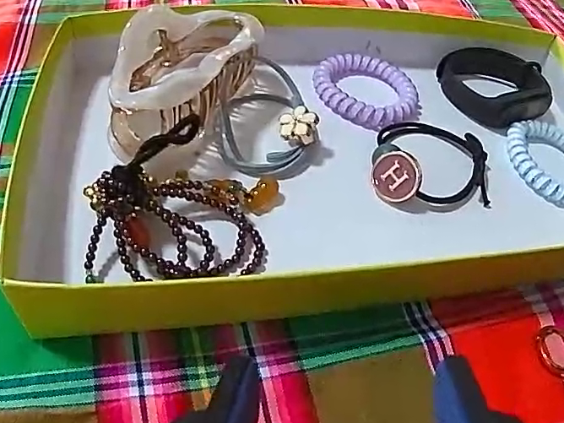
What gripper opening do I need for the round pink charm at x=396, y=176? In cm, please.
2.0 cm.

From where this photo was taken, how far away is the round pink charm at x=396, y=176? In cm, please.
20.6 cm.

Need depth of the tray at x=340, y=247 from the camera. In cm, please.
19.3 cm.

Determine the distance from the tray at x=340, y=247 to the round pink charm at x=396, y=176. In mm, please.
38 mm.

